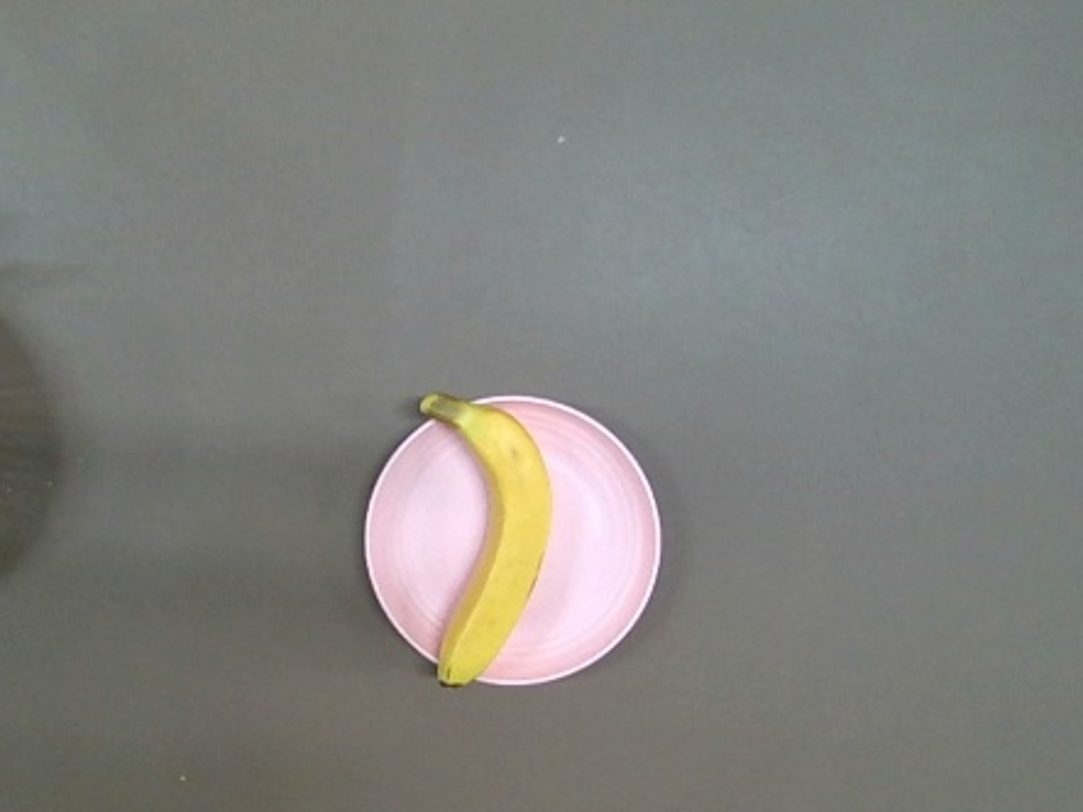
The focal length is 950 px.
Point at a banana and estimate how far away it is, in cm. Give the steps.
Pixel: (507, 453)
Endpoints: (483, 403), (499, 650)
Span in pixels = √((499 − 483)² + (650 − 403)²) = 248 px
True span ≈ 16.4 cm
Depth = focal length × true span ÷ span in pixels = 950 × 16.4 ÷ 248 = 62.8 cm
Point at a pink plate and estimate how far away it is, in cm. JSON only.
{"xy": [426, 522], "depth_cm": 64.4}
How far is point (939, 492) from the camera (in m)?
0.62
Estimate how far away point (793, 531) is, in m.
0.64
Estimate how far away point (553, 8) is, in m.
0.59
